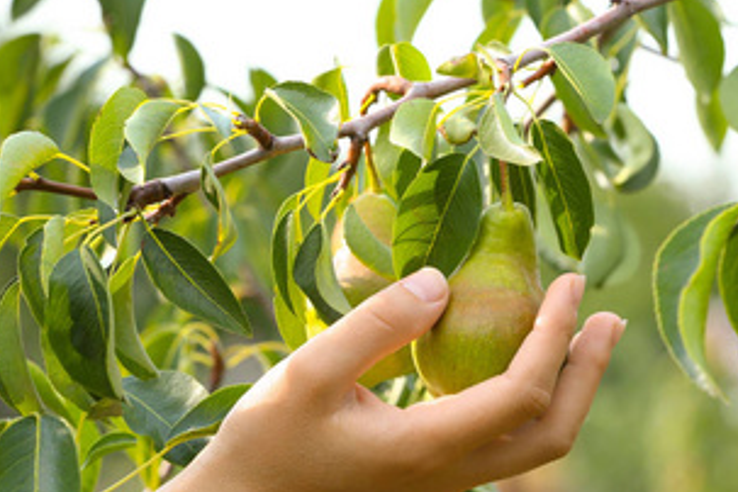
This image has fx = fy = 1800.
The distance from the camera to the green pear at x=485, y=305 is seventy-six centimetres.
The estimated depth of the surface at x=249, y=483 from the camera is seventy-four centimetres.
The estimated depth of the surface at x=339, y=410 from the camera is seventy-three centimetres.
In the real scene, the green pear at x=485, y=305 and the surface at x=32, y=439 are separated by twenty centimetres, point to point.
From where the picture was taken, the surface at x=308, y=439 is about seventy-three centimetres away.
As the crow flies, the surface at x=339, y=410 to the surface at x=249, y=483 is five centimetres.
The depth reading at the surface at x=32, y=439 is seventy-seven centimetres.
